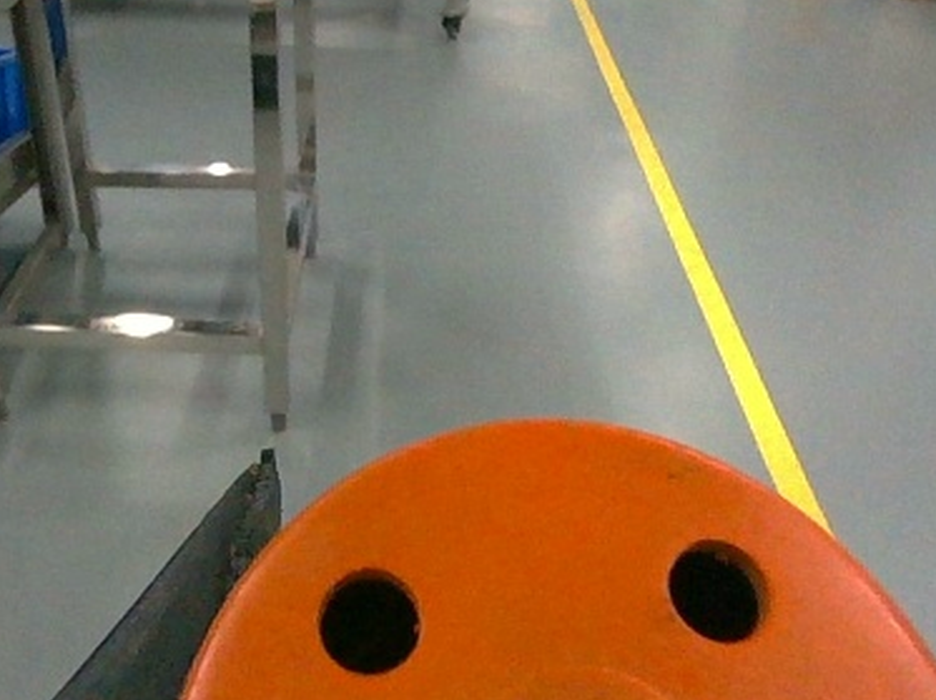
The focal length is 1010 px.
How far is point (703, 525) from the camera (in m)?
0.072
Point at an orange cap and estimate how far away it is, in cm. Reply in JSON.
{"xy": [585, 653], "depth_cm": 7.3}
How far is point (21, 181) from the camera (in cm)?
203.2
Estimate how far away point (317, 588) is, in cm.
7.3
